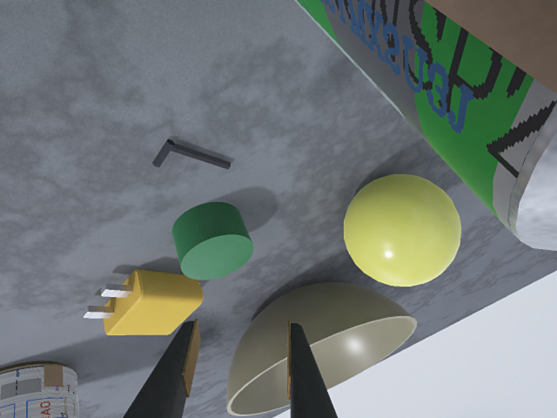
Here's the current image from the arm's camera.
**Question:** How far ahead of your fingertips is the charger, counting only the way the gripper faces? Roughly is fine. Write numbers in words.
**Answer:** seven centimetres

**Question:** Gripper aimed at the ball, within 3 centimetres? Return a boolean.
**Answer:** false

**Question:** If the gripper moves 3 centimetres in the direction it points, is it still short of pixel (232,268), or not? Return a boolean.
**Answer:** true

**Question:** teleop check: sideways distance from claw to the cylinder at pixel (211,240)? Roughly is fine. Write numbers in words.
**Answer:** two centimetres left

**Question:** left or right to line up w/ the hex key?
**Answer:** left

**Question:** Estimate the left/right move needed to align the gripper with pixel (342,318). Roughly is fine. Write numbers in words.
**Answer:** five centimetres right

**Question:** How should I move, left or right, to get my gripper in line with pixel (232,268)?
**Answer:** left

